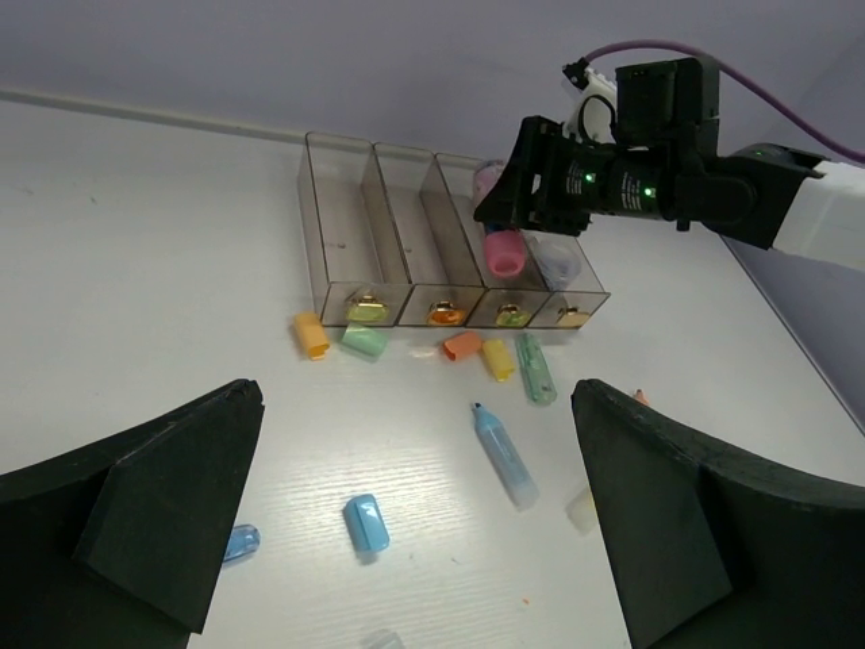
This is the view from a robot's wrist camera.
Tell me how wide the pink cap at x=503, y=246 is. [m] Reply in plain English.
The real-world width of the pink cap at x=503, y=246 is close to 0.040 m.

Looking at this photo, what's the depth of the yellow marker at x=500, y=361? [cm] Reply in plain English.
In this image, the depth of the yellow marker at x=500, y=361 is roughly 54.0 cm.

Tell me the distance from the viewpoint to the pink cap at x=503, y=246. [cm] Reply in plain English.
The pink cap at x=503, y=246 lies at roughly 54.1 cm from the camera.

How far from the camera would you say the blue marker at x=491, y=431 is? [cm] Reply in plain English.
Relative to the camera, the blue marker at x=491, y=431 sits at a depth of 49.1 cm.

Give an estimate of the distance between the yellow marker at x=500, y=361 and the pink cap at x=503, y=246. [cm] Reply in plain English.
The distance from the yellow marker at x=500, y=361 to the pink cap at x=503, y=246 is 11.7 cm.

